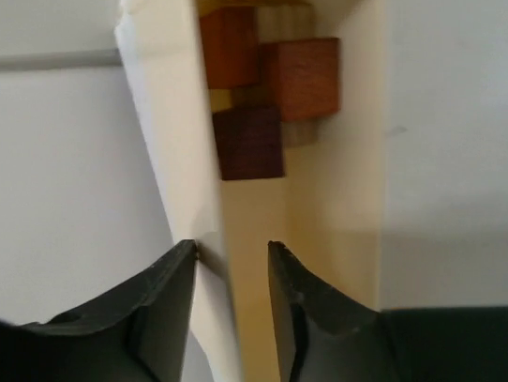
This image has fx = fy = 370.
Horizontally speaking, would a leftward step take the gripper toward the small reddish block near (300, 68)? No.
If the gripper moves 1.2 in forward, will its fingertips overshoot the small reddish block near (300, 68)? No.
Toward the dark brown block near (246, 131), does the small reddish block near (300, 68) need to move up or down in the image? Down.
